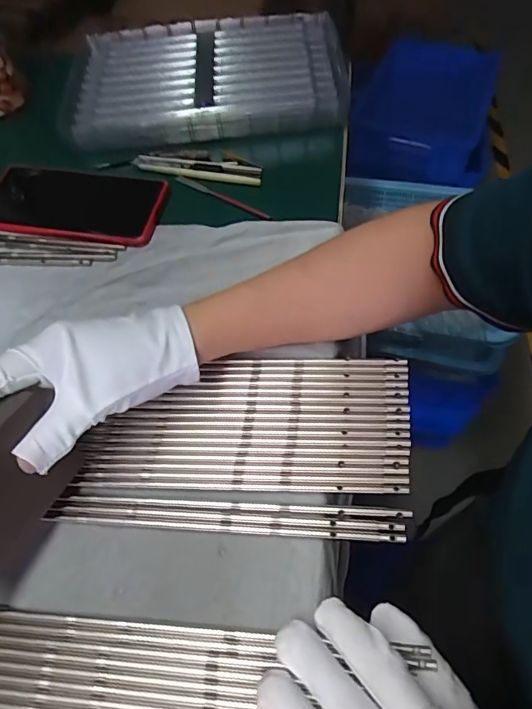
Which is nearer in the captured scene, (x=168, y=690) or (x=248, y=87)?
(x=168, y=690)

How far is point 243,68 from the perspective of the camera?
479mm

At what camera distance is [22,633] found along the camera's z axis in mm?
265

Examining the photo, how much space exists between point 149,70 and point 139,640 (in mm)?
501

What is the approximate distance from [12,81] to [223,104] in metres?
0.22

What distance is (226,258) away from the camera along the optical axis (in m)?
0.39

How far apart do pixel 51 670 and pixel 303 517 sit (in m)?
0.16

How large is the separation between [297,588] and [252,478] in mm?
69

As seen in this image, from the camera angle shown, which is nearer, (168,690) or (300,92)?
(168,690)

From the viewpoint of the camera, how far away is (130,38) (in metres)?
0.51

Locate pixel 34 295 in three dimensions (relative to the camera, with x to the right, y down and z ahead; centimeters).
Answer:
(-18.8, -4.8, 38.3)

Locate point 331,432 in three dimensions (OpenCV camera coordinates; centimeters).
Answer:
(4.4, 5.2, 30.9)

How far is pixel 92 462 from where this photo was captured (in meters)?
0.31

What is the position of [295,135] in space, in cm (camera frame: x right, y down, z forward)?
(2.9, -21.3, 45.6)

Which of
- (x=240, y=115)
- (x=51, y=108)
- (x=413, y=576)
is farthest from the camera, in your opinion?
(x=51, y=108)

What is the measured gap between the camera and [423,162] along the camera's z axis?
3.893 ft

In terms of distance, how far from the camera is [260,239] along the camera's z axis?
1.277 ft

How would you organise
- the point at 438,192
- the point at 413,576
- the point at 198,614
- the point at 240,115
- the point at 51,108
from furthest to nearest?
1. the point at 438,192
2. the point at 51,108
3. the point at 240,115
4. the point at 413,576
5. the point at 198,614

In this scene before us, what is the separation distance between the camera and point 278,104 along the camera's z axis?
450 millimetres

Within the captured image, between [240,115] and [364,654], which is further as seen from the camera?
[240,115]

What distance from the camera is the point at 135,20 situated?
3.181 feet

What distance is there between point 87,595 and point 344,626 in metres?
0.15

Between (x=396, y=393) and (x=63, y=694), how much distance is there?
0.852 ft
